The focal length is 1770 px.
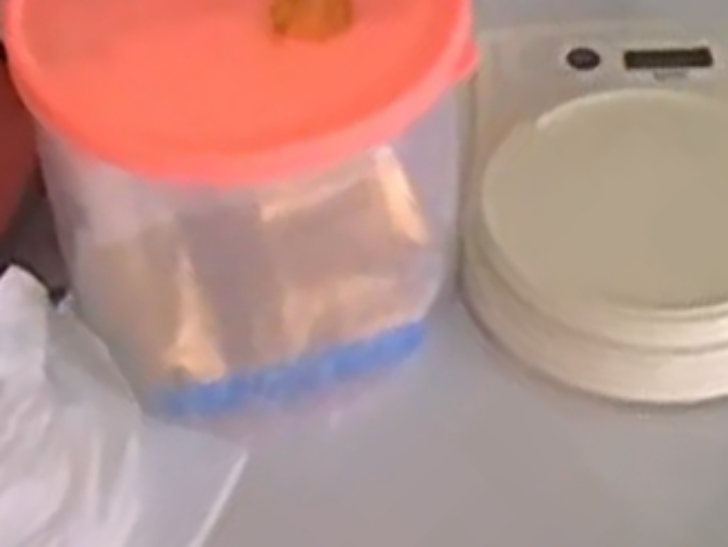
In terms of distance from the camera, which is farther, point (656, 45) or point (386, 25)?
point (656, 45)

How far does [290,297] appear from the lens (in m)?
0.609

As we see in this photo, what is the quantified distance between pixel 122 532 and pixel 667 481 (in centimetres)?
18.3

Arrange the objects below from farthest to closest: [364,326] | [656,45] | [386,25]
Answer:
[656,45], [364,326], [386,25]

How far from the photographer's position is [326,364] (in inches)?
24.52

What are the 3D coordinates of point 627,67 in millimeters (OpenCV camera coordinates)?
(108, -84, 723)

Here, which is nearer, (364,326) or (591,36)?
(364,326)

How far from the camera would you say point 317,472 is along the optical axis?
61.5 centimetres

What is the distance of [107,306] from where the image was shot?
0.610 meters

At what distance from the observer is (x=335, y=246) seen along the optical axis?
60.7cm

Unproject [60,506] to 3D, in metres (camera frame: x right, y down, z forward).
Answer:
(-0.099, 0.076, 0.584)

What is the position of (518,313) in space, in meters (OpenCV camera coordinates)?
(0.055, 0.014, 0.626)

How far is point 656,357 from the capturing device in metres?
0.618

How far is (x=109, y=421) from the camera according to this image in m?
0.617

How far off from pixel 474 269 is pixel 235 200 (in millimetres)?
91

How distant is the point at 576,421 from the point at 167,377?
143mm

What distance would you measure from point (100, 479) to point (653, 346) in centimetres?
19.4

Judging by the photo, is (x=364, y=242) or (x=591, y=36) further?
(x=591, y=36)

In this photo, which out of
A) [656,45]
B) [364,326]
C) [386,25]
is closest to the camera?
[386,25]

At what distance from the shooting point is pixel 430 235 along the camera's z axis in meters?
0.622

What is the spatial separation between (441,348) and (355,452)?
1.90 inches

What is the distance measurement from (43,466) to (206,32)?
153 mm

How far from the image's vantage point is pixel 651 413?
62.0cm
